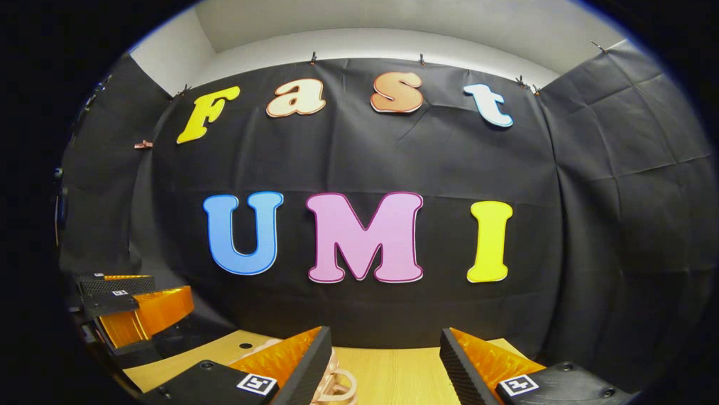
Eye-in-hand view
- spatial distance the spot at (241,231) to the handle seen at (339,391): 0.622 metres
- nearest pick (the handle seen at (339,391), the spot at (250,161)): the handle seen at (339,391)
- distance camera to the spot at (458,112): 0.753 metres
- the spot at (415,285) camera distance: 0.642 metres
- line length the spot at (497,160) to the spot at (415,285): 0.589 metres
